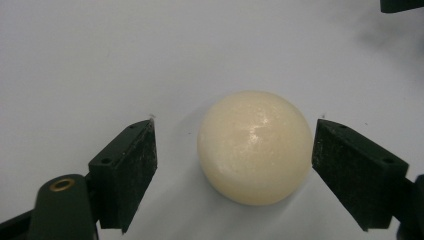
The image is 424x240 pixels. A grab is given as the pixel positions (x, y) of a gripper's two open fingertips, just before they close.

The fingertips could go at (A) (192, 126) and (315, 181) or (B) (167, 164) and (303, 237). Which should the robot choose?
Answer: A

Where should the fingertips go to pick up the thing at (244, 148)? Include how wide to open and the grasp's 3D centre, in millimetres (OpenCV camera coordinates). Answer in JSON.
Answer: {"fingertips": [[190, 127], [317, 183]], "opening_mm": 89, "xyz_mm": [25, 22, 143]}

